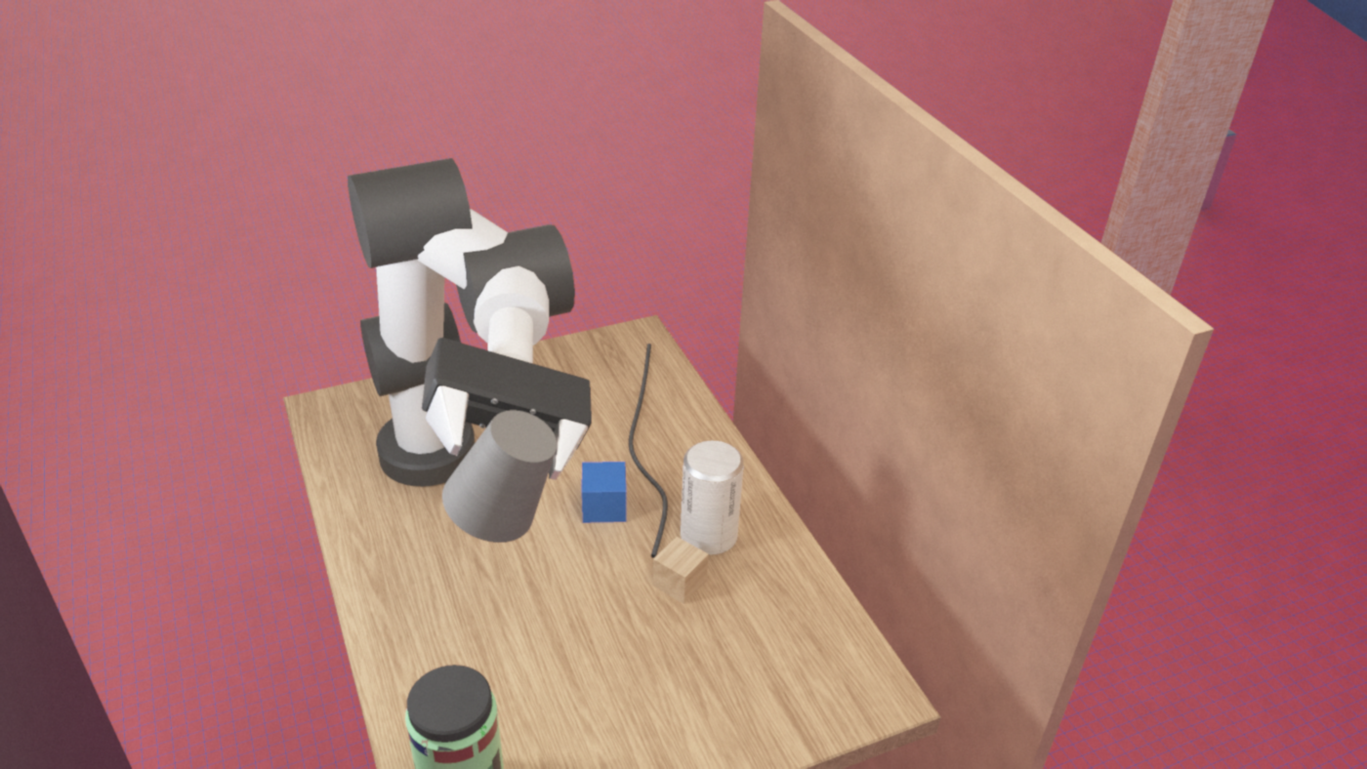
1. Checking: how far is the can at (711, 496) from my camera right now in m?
1.25 m
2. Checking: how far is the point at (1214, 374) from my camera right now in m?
2.84 m
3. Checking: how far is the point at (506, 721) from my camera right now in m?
1.13 m
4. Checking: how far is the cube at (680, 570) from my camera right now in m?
1.24 m
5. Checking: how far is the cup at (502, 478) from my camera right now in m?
0.90 m
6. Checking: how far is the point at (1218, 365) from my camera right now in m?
2.87 m
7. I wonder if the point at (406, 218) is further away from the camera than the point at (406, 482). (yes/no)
no
